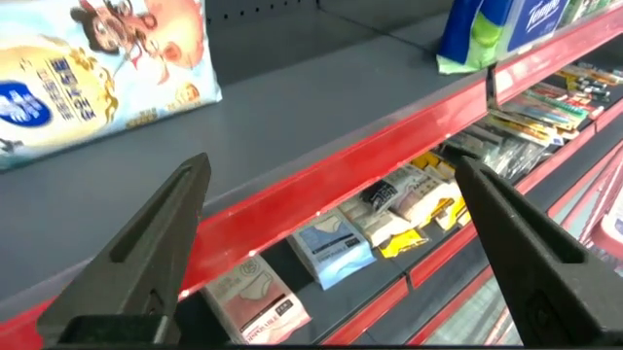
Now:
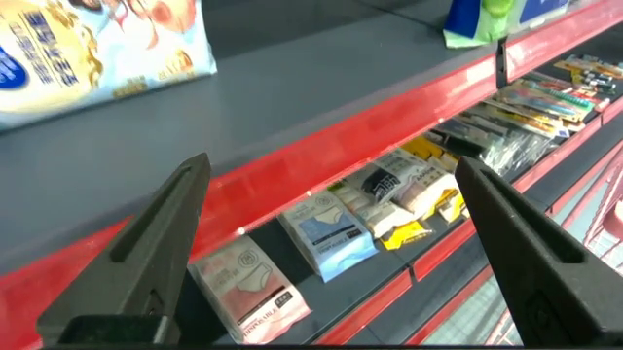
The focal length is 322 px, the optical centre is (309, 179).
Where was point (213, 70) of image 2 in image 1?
[219, 98]
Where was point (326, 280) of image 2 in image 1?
[325, 288]
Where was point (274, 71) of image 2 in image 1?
[275, 99]
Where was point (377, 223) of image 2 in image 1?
[375, 231]
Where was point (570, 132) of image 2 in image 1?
[565, 140]
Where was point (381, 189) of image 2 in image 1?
[378, 198]
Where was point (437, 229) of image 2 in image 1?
[433, 238]
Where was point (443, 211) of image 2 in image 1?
[439, 219]
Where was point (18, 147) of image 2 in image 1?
[41, 177]
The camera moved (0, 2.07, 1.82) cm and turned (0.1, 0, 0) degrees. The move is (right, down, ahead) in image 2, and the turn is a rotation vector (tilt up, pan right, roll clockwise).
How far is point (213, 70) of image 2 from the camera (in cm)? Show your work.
Match in image 1: (219, 98)
Lens distortion: small
Corrected for the turn = (219, 98) rotated by (-0.1, 0, 0) degrees = (219, 99)
Shift in y = 99 - 70 = 29 px
Pixels from centre = 99 - 179 = -80 px
Depth = (focal length * move down - pixels from centre * move ahead) / shift = (322 * 2.07 - (-80) * 1.82) / 29 = (666.54 - (-145.6)) / 29 = 812.14 / 29 = 28.0 cm
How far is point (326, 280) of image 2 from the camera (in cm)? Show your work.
Match in image 1: (325, 288)
Lens distortion: small
Corrected for the turn = (325, 288) rotated by (-0.1, 0, 0) degrees = (325, 289)
Shift in y = 289 - 280 = 9 px, too small to triangulate
Estimated depth: about 56.8 cm
